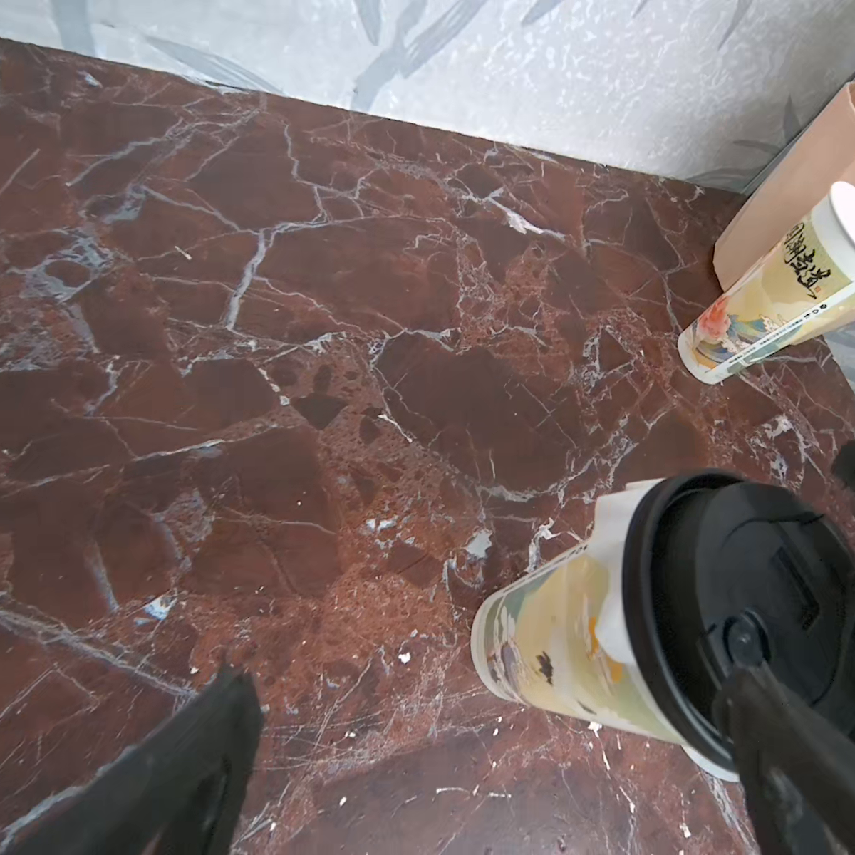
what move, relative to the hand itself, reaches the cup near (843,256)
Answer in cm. right 25.7 centimetres, up 3.3 centimetres and forward 30.1 centimetres
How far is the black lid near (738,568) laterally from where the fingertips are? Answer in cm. right 7.5 centimetres
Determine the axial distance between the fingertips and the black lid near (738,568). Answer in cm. about 4.9 centimetres
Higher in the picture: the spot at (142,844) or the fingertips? the fingertips
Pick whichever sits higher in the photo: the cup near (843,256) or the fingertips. the cup near (843,256)
